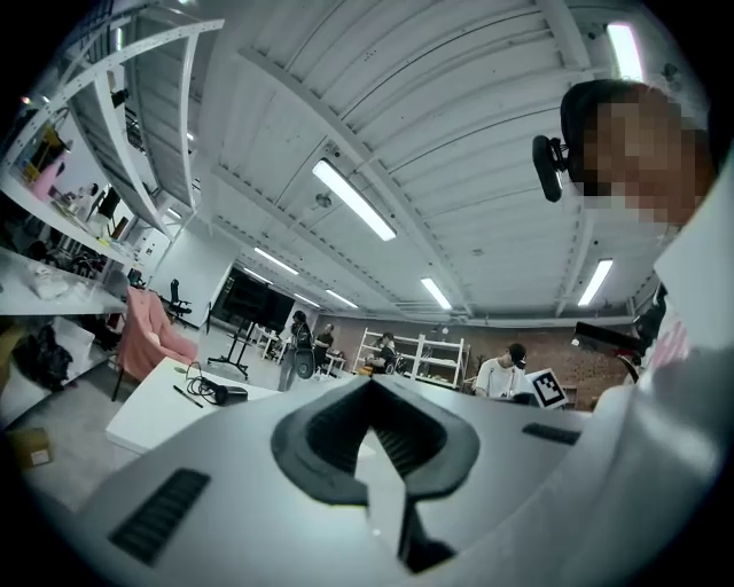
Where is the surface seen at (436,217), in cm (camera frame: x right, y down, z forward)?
(85.3, -90.3, 197.0)

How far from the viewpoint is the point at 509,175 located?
46.01 inches

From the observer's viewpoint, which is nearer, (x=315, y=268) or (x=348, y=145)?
(x=348, y=145)

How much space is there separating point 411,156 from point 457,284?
229.2 cm

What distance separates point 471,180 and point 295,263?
4495 mm

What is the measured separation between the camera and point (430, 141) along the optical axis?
47.09 inches

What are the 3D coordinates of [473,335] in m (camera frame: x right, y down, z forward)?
(2.528, 1.121, 3.682)

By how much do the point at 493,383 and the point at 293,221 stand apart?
3853mm

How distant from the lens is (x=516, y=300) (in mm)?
2994

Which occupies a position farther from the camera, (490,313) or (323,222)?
(490,313)

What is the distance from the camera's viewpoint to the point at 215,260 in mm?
3922

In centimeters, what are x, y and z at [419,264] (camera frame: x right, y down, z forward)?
(92.1, -45.1, 300.9)

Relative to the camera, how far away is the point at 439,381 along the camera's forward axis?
10.667ft

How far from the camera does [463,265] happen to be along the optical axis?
2.620 meters

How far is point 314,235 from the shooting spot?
3.085 meters

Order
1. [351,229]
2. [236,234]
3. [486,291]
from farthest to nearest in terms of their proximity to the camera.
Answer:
[236,234], [486,291], [351,229]

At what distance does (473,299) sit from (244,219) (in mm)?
5466

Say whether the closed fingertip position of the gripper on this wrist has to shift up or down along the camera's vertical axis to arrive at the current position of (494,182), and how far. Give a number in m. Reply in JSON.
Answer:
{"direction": "up", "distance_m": 1.109}

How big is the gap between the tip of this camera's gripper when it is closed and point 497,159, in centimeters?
195.0

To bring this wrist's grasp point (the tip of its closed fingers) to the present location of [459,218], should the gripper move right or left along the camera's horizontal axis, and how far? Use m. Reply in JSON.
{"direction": "right", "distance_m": 1.104}

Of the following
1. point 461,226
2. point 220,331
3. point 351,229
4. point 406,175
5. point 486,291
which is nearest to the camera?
point 406,175

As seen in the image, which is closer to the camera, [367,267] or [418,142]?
[418,142]

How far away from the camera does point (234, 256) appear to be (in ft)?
14.203

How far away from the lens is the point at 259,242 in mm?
4030

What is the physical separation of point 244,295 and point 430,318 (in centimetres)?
431.2

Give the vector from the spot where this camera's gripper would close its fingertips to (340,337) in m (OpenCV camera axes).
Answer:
(-0.986, 1.632, 5.636)

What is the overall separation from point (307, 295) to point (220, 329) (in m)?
3.028
